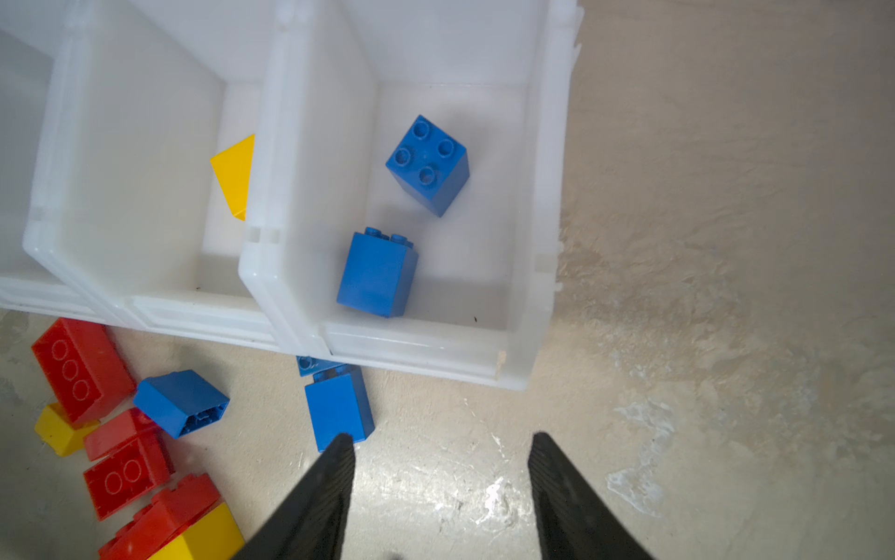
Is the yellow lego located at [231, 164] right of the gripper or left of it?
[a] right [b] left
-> b
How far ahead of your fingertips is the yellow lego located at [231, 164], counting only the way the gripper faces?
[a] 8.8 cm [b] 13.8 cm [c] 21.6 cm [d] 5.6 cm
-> b
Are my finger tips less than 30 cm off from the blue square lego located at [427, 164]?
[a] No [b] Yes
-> b
